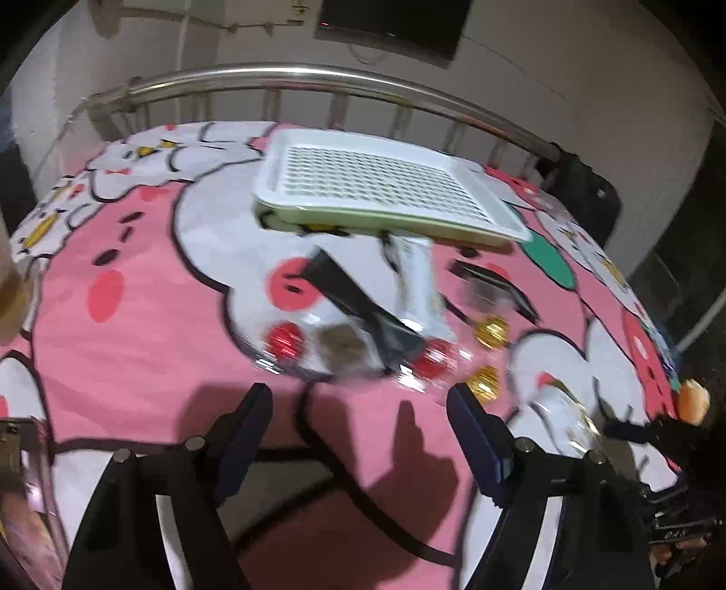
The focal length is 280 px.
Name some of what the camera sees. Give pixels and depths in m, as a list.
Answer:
- red candies [284, 341]: 0.149 m

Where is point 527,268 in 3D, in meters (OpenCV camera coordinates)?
(0.213, -0.056, 0.303)

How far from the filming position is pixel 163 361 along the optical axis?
137 millimetres

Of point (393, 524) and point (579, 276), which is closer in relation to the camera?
point (393, 524)

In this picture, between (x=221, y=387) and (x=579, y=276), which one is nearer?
(x=221, y=387)

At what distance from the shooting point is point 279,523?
102 millimetres

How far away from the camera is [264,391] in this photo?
3.93 inches

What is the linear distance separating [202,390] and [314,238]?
0.158 m

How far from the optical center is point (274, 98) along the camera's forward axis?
0.399 metres

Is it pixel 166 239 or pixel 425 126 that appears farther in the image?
pixel 425 126

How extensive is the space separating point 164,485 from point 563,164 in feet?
3.263

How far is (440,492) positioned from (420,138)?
64.4cm

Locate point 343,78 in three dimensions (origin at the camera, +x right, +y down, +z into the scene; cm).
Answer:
(-2.8, -44.0, 38.7)

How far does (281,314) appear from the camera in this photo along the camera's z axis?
0.598 ft

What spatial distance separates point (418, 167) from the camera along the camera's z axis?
405 millimetres

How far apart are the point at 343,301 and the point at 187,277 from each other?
0.393 feet

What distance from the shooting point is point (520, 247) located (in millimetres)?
336

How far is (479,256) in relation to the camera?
0.944 feet
